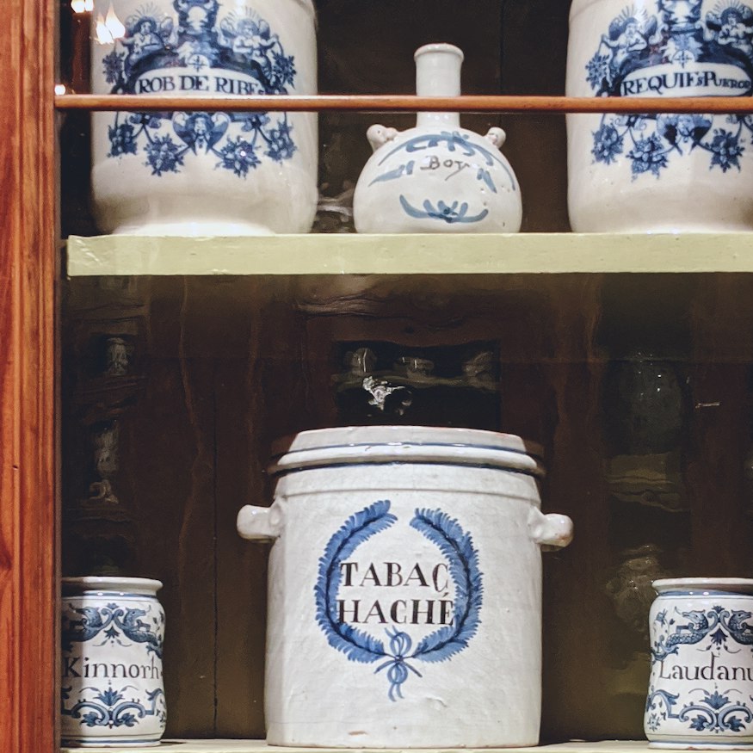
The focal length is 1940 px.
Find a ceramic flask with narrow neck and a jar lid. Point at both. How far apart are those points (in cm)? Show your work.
Ceramic flask with narrow neck: at (436, 168), depth ≈ 158.1 cm
Jar lid: at (405, 448), depth ≈ 156.6 cm
Difference in the image plane ≈ 23.2 cm
Depth difference = 158.1 − 156.6 = 1.5 cm
Total distance = √(difference in the image plane² + depth difference²) = √(23.2² + 1.5²) = 23.2 cm
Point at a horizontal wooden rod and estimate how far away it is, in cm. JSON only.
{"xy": [467, 106], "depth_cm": 153.8}
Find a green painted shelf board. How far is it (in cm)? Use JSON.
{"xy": [439, 254], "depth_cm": 154.6}
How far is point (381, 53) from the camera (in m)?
1.74
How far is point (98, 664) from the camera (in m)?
1.57
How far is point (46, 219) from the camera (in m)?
1.49
